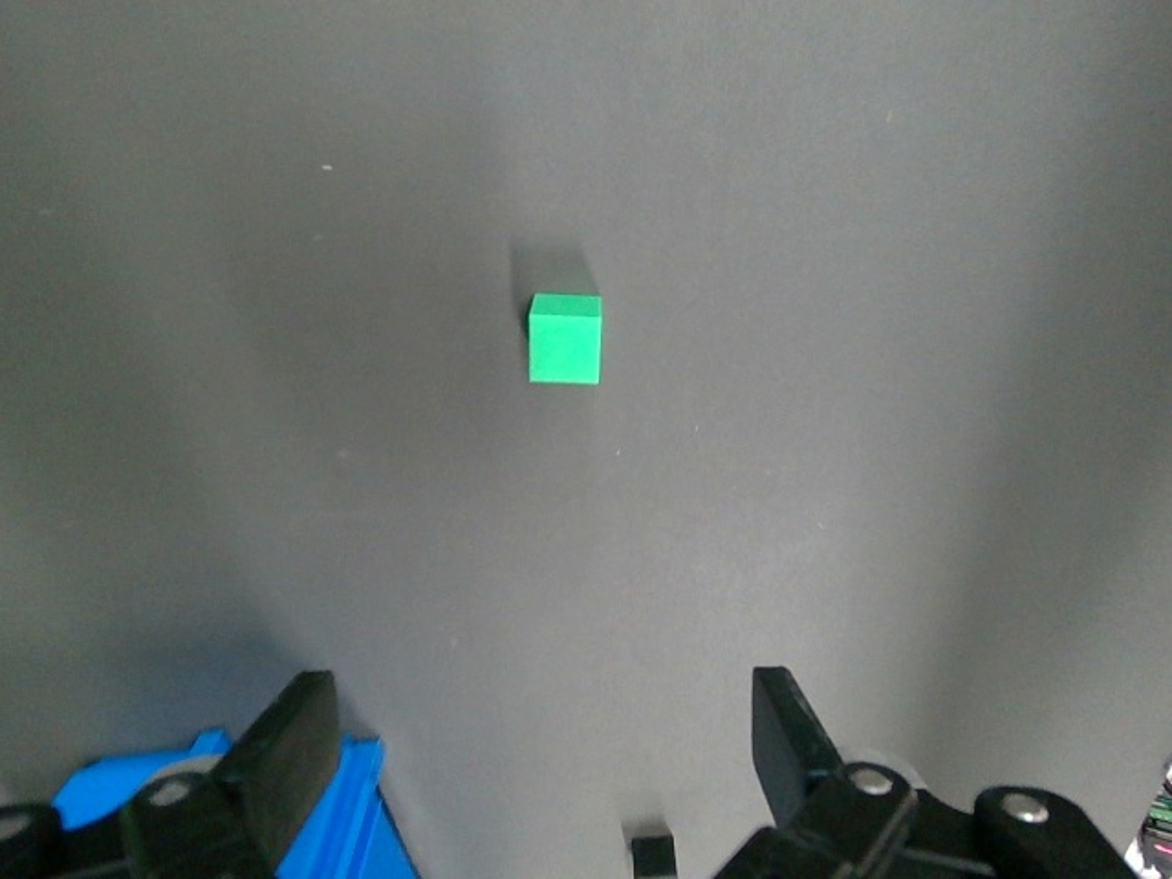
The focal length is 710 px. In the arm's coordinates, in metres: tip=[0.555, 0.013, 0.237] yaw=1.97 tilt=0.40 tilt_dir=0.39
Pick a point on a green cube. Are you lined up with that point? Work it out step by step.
Green cube: pixel (563, 319)
Going straight down, the gripper lands at: (568, 372)
Offset right in the picture: about -0.002 m
Offset up in the picture: about 0.027 m
Picture right, in the arm's axes = (cos(yaw), sin(yaw)) = (cos(1.97), sin(1.97)) = (-0.389, 0.921)
Picture up, in the arm's axes = (-sin(yaw), cos(yaw)) = (-0.921, -0.389)
Move = offset right * picture right + offset up * picture up = -0.002 * (-0.389, 0.921) + 0.027 * (-0.921, -0.389) = (-0.024, -0.012) m
Target = tip + move = (0.555, 0.013) + (-0.024, -0.012) = (0.531, 0.001) m
Distance to move = sqrt((-0.024)^2 + (-0.012)^2) = 0.027 m
Lined up (within 0.02 m)? 0.027 >= 0.02, so no
